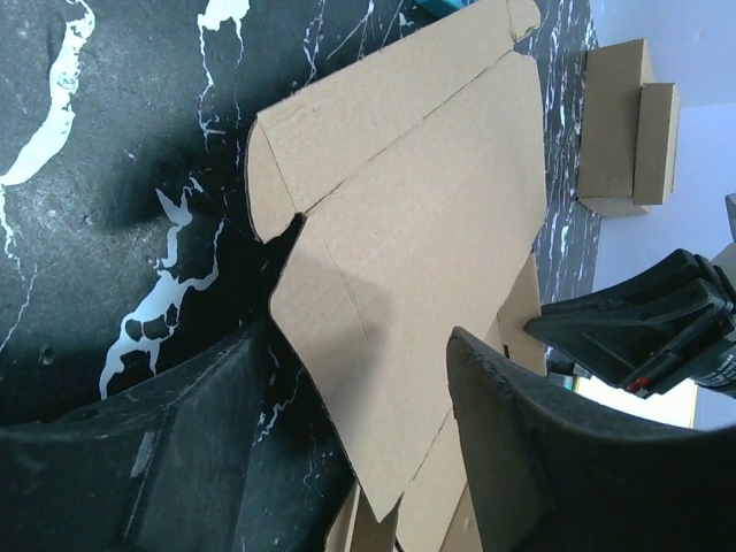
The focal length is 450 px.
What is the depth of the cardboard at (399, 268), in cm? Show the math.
True span ≈ 17.1 cm
Edge pixels: (391, 46), (407, 485)
Span in pixels = √((407 - 391)² + (485 - 46)²) = 439 px
Depth = focal length × true span / span in pixels = 450 × 17.1 / 439 = 17.5 cm
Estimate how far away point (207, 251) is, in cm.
14.3
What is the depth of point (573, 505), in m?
0.061
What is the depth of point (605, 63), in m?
0.540
